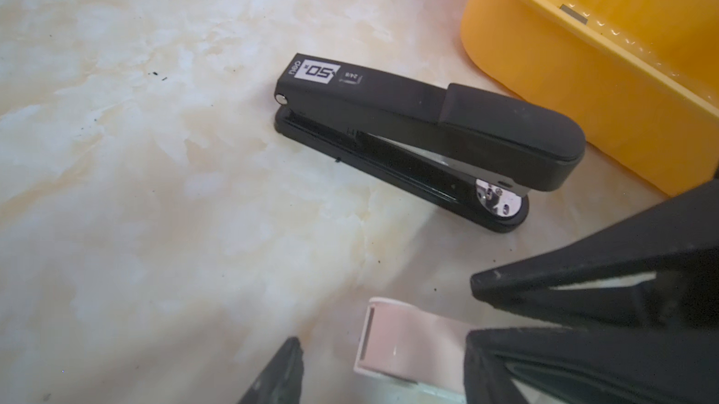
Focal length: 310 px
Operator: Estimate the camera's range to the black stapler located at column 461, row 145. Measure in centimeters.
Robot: Roughly 13.9 centimeters
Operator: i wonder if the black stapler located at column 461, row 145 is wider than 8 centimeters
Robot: No
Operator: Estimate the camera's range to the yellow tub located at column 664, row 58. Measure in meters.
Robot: Roughly 0.274 meters
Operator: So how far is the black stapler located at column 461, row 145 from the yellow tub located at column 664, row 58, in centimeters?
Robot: Roughly 26.8 centimeters
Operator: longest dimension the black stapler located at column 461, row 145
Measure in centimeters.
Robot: Roughly 13.9 centimeters
